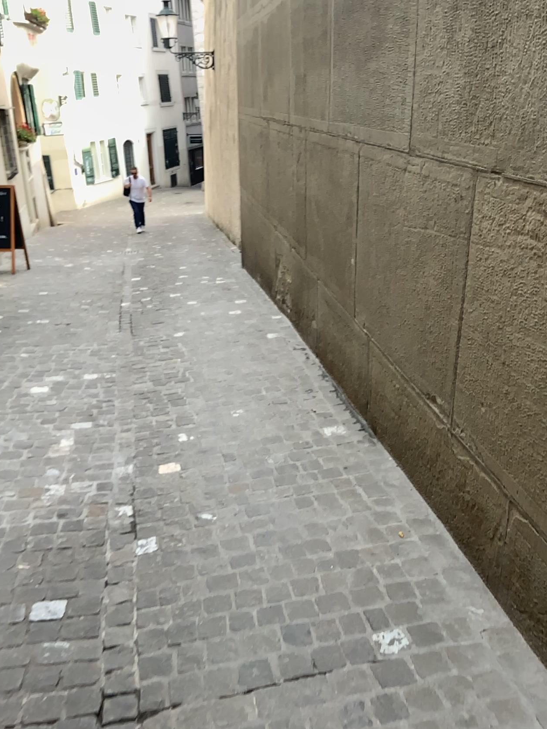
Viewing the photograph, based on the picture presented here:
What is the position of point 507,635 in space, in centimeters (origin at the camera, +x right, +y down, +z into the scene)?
(69, 79, 206)

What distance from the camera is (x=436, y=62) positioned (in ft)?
7.76

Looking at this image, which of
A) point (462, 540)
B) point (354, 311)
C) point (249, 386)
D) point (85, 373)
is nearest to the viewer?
point (462, 540)

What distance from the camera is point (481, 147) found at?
2084 millimetres

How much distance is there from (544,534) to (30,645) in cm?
155

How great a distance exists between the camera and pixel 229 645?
211 centimetres

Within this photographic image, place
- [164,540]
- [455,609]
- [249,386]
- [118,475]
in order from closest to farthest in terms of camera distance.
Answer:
[455,609]
[164,540]
[118,475]
[249,386]

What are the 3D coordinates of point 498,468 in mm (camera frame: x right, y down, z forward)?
(674, 312, 2105)

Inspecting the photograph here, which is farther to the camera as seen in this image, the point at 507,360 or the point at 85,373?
the point at 85,373

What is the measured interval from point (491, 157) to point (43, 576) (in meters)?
2.05

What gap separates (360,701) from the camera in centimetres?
186

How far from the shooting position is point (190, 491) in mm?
3069

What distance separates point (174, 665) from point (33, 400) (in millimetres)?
2548

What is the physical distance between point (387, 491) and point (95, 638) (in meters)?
1.30

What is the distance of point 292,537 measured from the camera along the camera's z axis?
264 centimetres

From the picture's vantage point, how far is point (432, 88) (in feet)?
7.90

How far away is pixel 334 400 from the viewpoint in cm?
400

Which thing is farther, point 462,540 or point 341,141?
point 341,141

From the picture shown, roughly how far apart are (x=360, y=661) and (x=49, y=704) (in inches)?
34.2

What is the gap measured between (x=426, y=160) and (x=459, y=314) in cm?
60

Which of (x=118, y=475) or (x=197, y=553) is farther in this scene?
(x=118, y=475)

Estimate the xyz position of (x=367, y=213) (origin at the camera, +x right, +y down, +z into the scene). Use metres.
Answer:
(0.44, -0.71, 3.29)

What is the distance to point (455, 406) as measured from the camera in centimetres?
241
